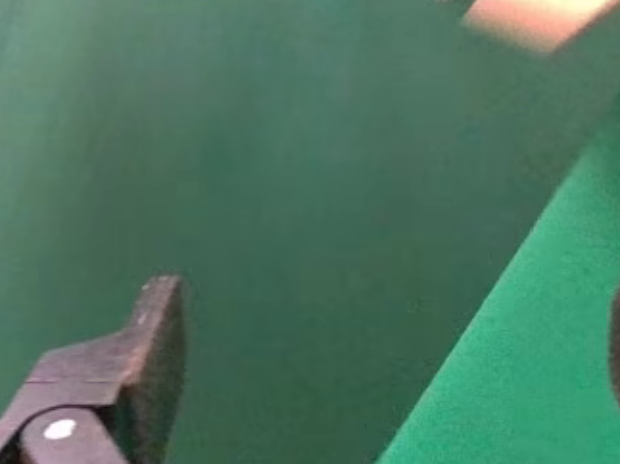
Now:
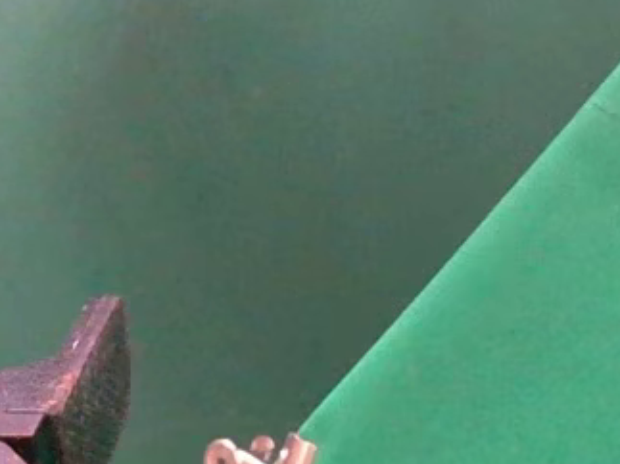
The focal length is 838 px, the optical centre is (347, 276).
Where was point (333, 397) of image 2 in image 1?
out of view
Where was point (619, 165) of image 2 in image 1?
[471, 427]
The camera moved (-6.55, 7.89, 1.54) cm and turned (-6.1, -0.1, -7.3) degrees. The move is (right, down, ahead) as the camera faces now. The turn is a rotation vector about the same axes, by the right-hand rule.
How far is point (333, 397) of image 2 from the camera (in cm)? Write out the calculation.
Same point in image 1: out of view, so can't triangulate
Depth ≈ 44.0 cm
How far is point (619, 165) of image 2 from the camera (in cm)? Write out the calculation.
Same point in image 1: (471, 427)
Lens distortion: small
Corrected for the turn = (471, 427) rotated by (6.1, 0.1, 7.3) degrees = (456, 351)
Shift in y = 351 - 165 = 186 px
Pixels from centre = 351 - 276 = 75 px
Depth = (focal length · move down - pixels from centre · move ahead) / shift = (838 · 7.89 - 75 · 1.54) / 186 = (6611.82 - 115.5) / 186 = 6496.32 / 186 = 34.9 cm
